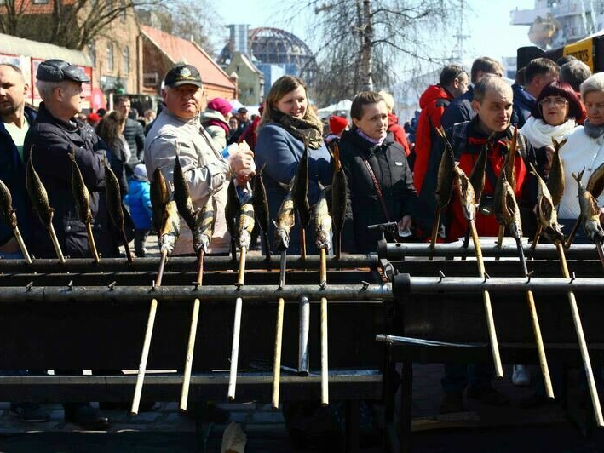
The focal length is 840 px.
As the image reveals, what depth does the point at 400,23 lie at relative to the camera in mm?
17060

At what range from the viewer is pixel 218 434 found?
4.58 m

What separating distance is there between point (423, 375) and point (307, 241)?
138 cm

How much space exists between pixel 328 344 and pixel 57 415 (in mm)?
2352

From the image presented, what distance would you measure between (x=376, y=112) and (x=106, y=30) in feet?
116

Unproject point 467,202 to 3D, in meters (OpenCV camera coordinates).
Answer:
(0.74, -0.11, 3.72)

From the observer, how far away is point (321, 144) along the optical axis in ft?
17.7

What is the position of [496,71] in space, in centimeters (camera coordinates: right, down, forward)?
(175, -139, 750)

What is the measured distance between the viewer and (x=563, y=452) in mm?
4122

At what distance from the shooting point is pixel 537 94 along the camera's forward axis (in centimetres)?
695

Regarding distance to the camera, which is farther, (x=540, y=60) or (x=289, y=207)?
(x=540, y=60)

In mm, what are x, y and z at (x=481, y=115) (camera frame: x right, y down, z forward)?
(1072, -663, 4970)

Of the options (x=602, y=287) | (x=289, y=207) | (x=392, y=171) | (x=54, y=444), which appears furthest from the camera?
(x=392, y=171)

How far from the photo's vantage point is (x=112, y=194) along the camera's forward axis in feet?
12.1

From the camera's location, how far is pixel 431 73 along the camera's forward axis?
57.0 ft

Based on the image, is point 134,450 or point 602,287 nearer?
point 602,287

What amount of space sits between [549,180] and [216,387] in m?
1.90

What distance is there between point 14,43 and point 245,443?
17.5 m

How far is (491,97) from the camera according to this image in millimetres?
4868

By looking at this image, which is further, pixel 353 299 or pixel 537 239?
pixel 537 239

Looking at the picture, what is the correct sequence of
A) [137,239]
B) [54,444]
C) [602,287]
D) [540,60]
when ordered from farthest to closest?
[137,239]
[540,60]
[54,444]
[602,287]

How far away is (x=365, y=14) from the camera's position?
16870 mm

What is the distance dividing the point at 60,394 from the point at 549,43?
973 inches
